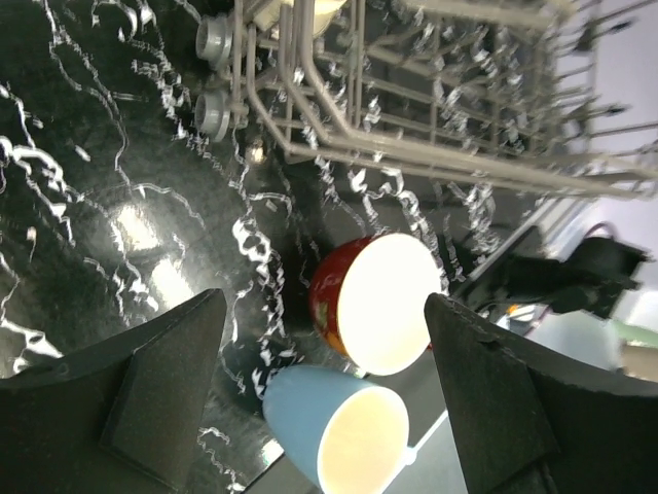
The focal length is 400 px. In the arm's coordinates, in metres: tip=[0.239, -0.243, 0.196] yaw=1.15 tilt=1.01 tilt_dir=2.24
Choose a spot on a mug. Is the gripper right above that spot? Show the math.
Mug: pixel (371, 287)
Where the gripper would land: (180, 273)
Gap right in the picture ≈ 0.118 m
Gap up in the picture ≈ -0.010 m
Picture right, in the arm's axes = (cos(yaw), sin(yaw)) = (cos(1.15), sin(1.15)) = (0.408, 0.913)
Picture up, in the arm's axes = (-sin(yaw), cos(yaw)) = (-0.913, 0.408)
Move = gap right × picture right + gap up × picture up = 0.118 × (0.408, 0.913) + (-0.010) × (-0.913, 0.408) = (0.057, 0.104) m
Goal = tip + move = (0.239, -0.243) + (0.057, 0.104) = (0.296, -0.139) m
Length of the move = √(0.057² + 0.104²) = 0.119 m
Lined up (within 0.02 m)? 0.119 ≥ 0.02, so no
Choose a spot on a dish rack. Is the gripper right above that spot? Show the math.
Dish rack: pixel (448, 92)
Where the gripper would land: (180, 273)
Gap right in the picture ≈ 0.301 m
Gap up in the picture ≈ 0.203 m
Picture right, in the arm's axes = (cos(yaw), sin(yaw)) = (cos(1.15), sin(1.15)) = (0.408, 0.913)
Picture up, in the arm's axes = (-sin(yaw), cos(yaw)) = (-0.913, 0.408)
Move = gap right × picture right + gap up × picture up = 0.301 × (0.408, 0.913) + 0.203 × (-0.913, 0.408) = (-0.063, 0.358) m
Goal = tip + move = (0.239, -0.243) + (-0.063, 0.358) = (0.176, 0.115) m
Length of the move = √((-0.063)² + 0.358²) = 0.364 m
Lined up (within 0.02 m)? 0.364 ≥ 0.02, so no
